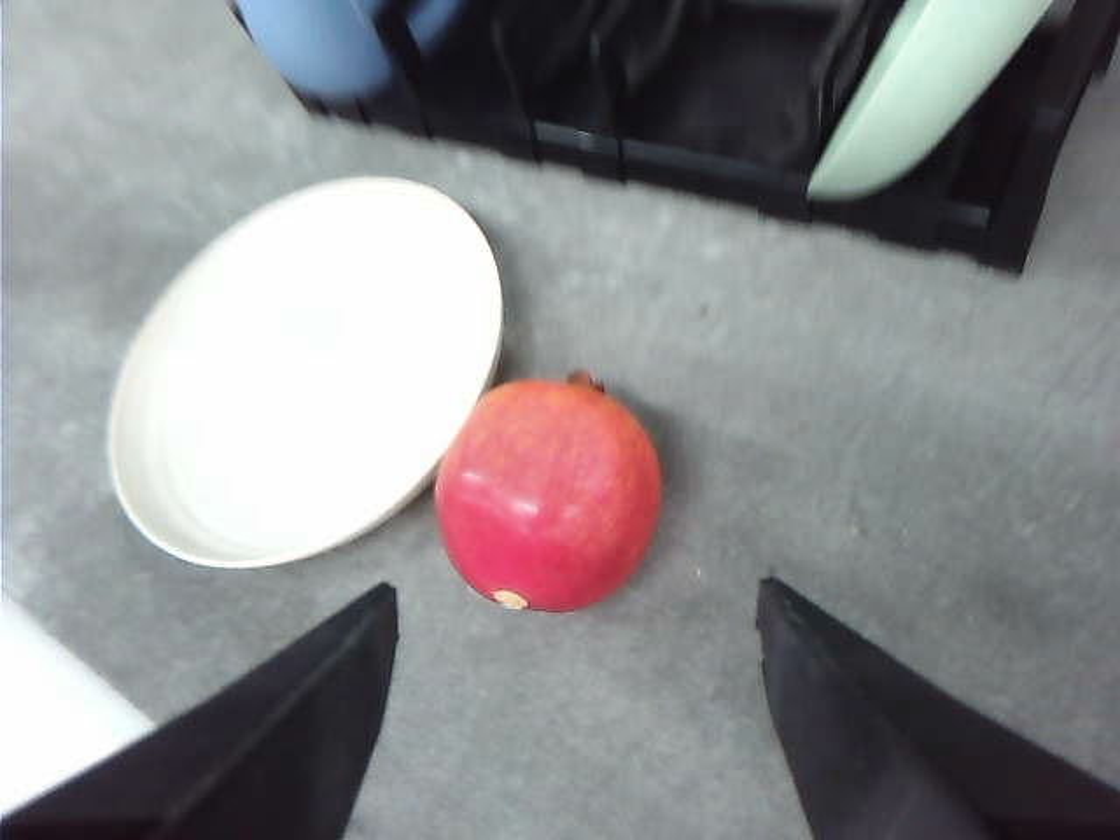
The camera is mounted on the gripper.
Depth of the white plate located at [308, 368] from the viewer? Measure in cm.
About 38.8 cm.
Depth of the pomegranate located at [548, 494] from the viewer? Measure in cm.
About 24.0 cm.
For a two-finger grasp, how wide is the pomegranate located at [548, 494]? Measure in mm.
About 74 mm.
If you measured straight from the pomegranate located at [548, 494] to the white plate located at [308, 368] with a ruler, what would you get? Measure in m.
About 0.198 m.
